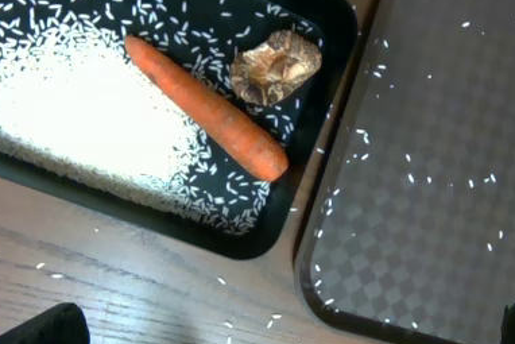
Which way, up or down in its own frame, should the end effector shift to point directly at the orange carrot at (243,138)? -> down
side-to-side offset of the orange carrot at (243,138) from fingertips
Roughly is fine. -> 3 centimeters to the left
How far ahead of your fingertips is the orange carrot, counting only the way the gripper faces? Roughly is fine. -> about 20 centimeters
